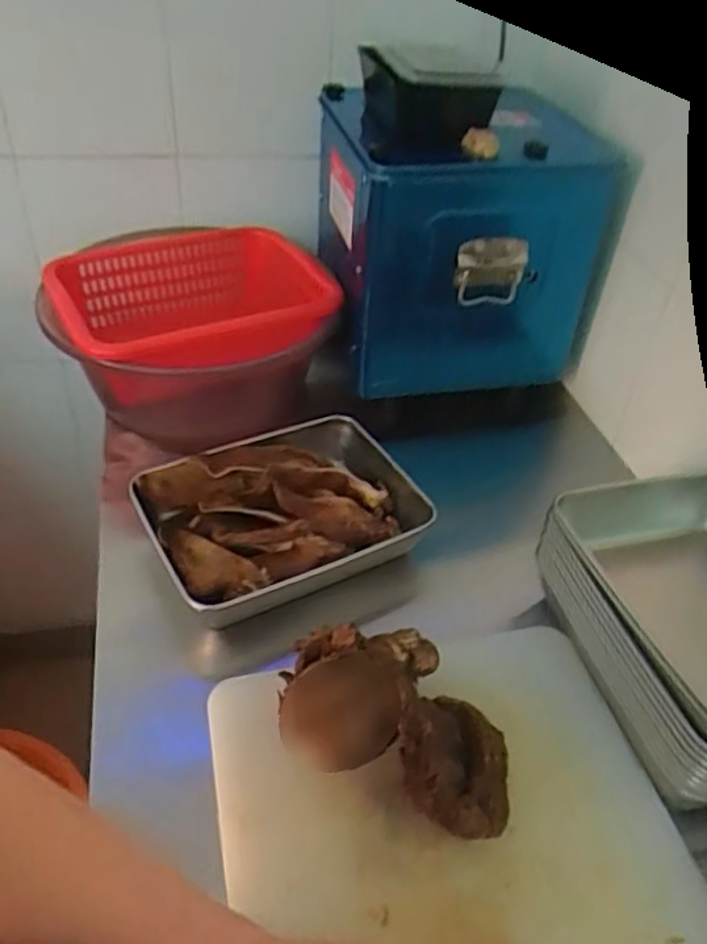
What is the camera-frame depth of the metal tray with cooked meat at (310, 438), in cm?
73.2
